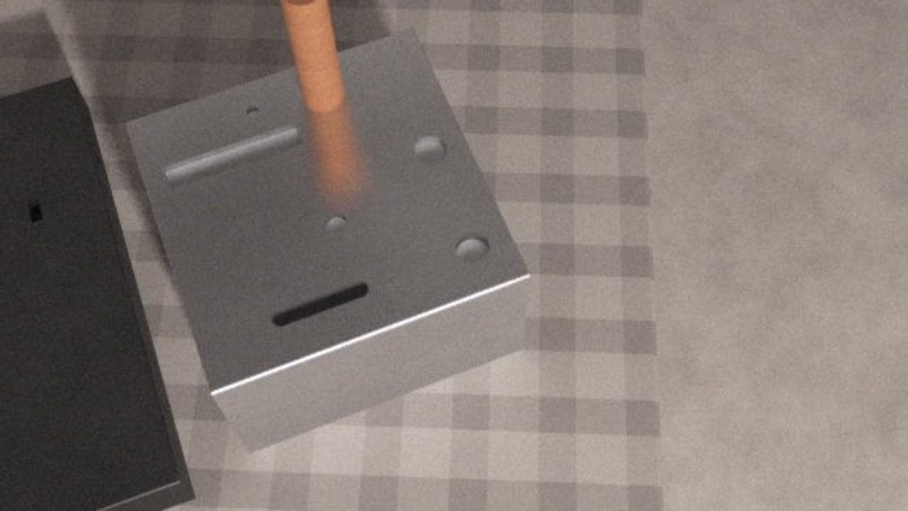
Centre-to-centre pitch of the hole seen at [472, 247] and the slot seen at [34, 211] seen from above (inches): 7.4
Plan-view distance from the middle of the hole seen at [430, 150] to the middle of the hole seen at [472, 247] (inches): 1.7
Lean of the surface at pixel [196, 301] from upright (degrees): 90
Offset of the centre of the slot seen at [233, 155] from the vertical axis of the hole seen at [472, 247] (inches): 3.9
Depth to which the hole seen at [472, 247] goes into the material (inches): 0.2
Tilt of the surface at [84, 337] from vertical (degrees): 90
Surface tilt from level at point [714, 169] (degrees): 0
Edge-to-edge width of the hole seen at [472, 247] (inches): 0.5
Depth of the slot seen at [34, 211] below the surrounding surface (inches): 0.4
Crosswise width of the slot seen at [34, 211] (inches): 0.2
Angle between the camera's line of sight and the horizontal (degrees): 64
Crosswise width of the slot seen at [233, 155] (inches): 0.4
